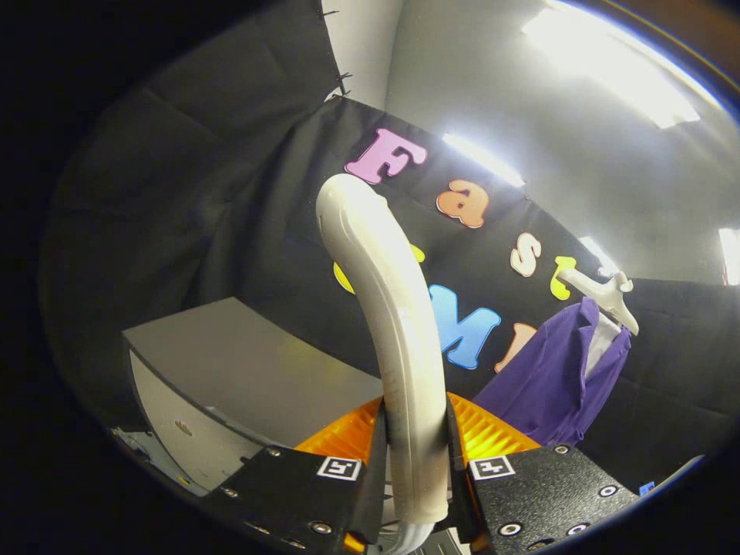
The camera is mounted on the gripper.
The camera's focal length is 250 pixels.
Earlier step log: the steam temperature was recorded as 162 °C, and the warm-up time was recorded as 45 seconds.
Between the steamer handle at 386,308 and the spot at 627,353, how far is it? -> 0.702m
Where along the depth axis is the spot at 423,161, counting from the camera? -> 0.899m
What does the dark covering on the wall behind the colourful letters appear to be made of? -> The dark covering appears to be made of fabric.
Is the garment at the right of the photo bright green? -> No, the garment is purple.
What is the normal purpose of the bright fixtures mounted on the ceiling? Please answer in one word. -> Lighting
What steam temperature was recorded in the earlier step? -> The recorded steam temperature was 162 °C.
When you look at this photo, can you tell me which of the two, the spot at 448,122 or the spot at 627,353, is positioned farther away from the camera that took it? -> The spot at 448,122
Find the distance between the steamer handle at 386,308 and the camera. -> 0.110m
